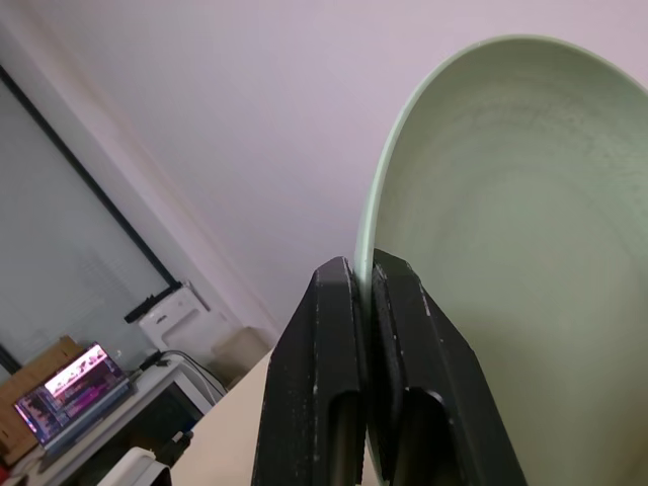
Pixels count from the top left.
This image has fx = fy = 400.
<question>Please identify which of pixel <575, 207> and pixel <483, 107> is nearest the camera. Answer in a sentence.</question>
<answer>Between pixel <575, 207> and pixel <483, 107>, the one that comes first in depth is pixel <483, 107>.</answer>
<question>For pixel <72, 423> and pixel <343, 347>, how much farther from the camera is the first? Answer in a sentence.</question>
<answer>Subtracting the depth of pixel <343, 347> from that of pixel <72, 423> gives 121.4cm.</answer>
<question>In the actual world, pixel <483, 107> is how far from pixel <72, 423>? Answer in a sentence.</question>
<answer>The distance from pixel <483, 107> to pixel <72, 423> is 156.1cm.</answer>
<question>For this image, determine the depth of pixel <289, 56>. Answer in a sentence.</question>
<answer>Pixel <289, 56> sits 82.4cm from the camera.</answer>
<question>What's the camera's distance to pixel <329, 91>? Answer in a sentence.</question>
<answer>Measured from the camera, pixel <329, 91> is 81.5cm away.</answer>
